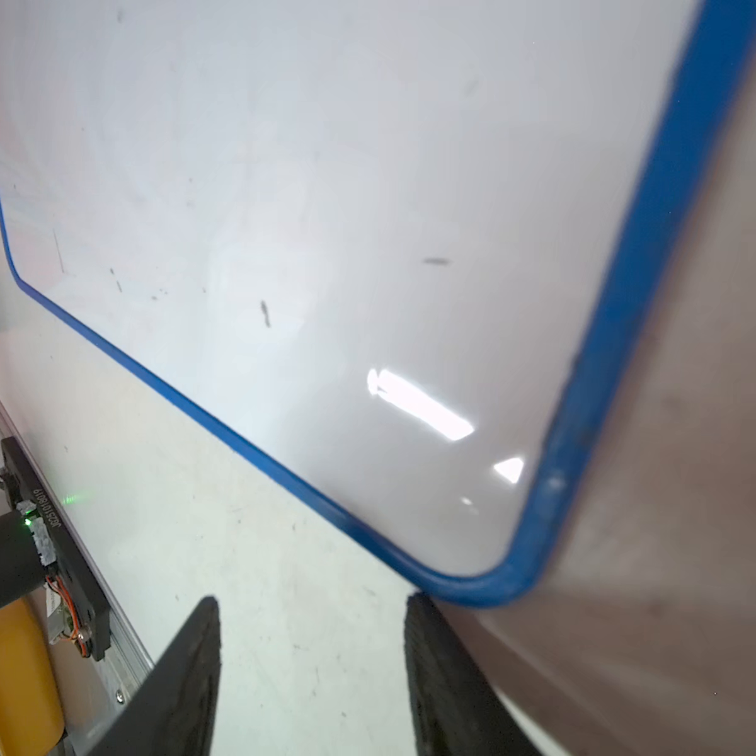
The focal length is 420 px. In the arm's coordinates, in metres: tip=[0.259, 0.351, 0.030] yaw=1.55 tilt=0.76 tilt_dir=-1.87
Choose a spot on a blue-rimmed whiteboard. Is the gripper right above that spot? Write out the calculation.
Blue-rimmed whiteboard: pixel (348, 211)
Where the gripper would land: (375, 571)
Error right in the image ≈ -0.004 m
Error up in the image ≈ 0.081 m
Image right, in the arm's axes = (cos(yaw), sin(yaw)) = (cos(1.55), sin(1.55)) = (0.021, 1.000)
Image up, in the arm's axes = (-sin(yaw), cos(yaw)) = (-1.000, 0.021)
Move = error right · image right + error up · image up = -0.004 · (0.021, 1.000) + 0.081 · (-1.000, 0.021) = (-0.081, -0.002) m
Target = tip + move = (0.259, 0.351) + (-0.081, -0.002) = (0.178, 0.349) m
Length of the move = √((-0.081)² + (-0.002)²) = 0.081 m
Lined up (within 0.02 m)? 0.081 ≥ 0.02, so no
